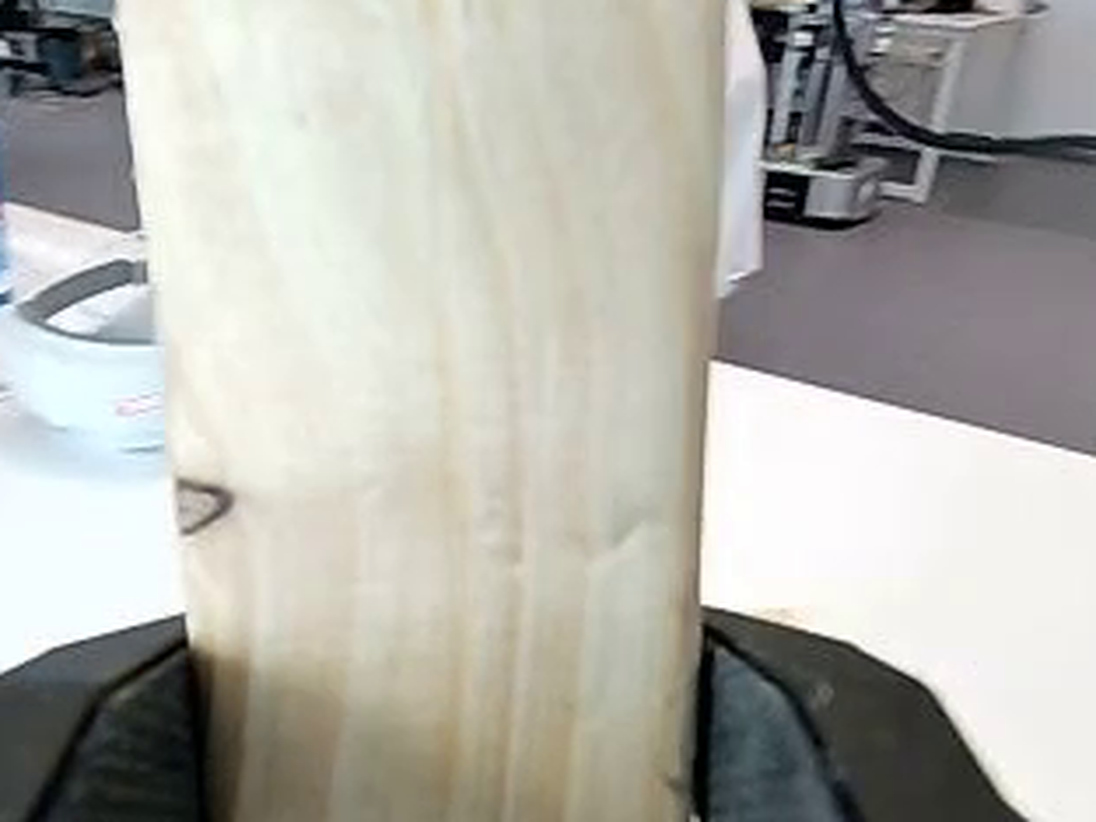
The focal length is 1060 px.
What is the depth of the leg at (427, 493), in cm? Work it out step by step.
Real size ≈ 4.1 cm
Opposite edges: (176, 493), (702, 493)
Size in pixels = 702 - 176 = 526 px
Depth = focal length * real size / size in pixels = 1060 * 4.1 / 526 = 8.3 cm
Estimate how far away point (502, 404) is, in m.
0.080
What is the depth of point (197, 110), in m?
0.074
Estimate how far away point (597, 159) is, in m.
0.076
